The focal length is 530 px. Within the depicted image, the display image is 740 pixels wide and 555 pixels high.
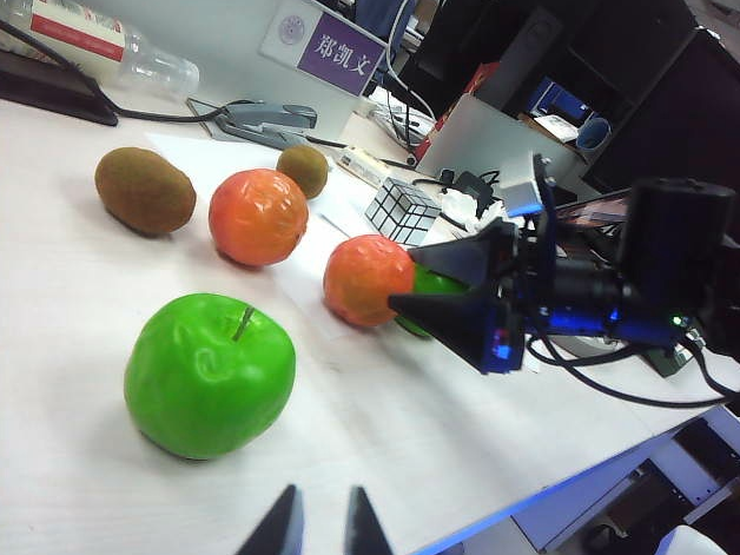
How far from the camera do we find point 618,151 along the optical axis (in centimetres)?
116.9

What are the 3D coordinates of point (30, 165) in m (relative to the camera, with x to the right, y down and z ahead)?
(-0.247, -0.081, 0.394)

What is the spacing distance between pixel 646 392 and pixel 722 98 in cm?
74.7

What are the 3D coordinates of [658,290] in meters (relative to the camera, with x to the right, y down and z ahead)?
(0.193, 0.009, 0.357)

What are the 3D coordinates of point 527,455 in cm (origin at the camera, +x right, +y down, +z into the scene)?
(12.9, 14.6, 43.7)

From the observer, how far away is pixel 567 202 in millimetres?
1207

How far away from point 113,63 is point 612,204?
86.7 centimetres

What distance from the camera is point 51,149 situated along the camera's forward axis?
1.396 feet

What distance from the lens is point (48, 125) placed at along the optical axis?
452 millimetres

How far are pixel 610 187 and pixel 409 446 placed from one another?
1.031 m

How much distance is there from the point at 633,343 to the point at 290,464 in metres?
0.256

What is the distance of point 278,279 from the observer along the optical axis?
44.8 centimetres

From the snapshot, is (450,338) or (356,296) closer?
(450,338)

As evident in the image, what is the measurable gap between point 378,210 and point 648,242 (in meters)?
0.358

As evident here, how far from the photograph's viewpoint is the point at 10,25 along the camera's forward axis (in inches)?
18.31

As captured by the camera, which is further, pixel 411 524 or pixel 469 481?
pixel 469 481

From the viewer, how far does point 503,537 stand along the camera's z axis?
4.598 feet

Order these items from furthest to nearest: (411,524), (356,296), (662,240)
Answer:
(356,296)
(662,240)
(411,524)

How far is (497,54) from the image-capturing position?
1.059 metres

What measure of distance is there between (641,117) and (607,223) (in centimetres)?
23.2

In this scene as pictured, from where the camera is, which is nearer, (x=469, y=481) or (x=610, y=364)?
(x=469, y=481)

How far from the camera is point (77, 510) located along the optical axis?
0.225 meters

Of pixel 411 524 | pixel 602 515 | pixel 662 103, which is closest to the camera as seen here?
pixel 411 524
